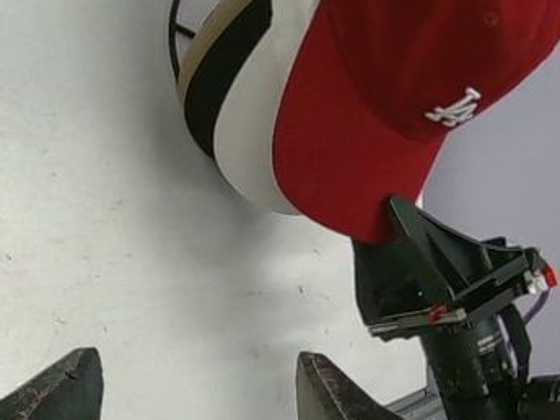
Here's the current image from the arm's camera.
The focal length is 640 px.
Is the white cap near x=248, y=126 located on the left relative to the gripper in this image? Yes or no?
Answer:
No.
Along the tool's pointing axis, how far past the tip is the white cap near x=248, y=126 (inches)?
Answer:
Approximately 10.6 inches.
